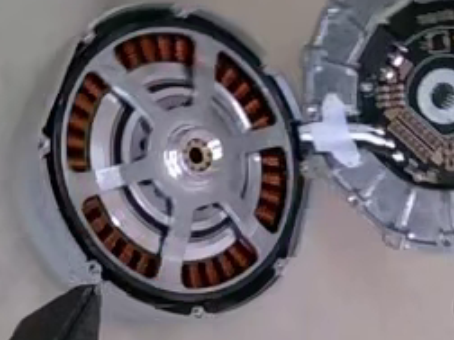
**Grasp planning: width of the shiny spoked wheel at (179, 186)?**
around 7.3 cm

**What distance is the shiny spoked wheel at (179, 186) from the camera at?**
around 20.4 cm

